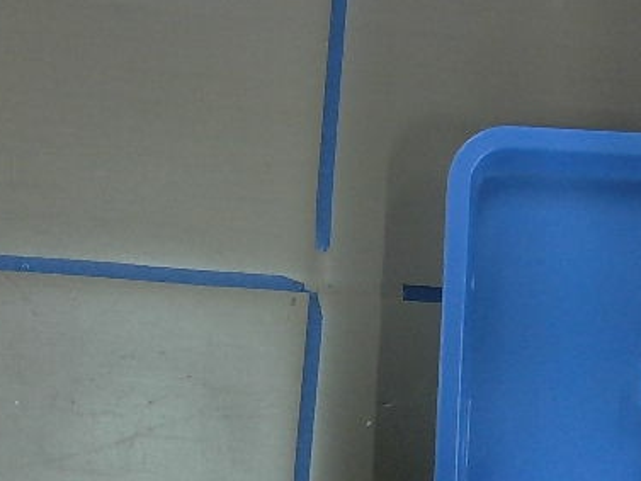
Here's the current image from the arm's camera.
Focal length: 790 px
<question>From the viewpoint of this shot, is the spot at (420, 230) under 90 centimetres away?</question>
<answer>yes</answer>
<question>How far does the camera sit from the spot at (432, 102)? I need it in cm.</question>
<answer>52.8 centimetres</answer>
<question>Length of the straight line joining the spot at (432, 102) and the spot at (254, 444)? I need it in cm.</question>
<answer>25.6 centimetres</answer>
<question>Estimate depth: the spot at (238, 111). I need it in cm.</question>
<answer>53.0 centimetres</answer>
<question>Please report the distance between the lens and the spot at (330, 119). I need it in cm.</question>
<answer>52.8 centimetres</answer>
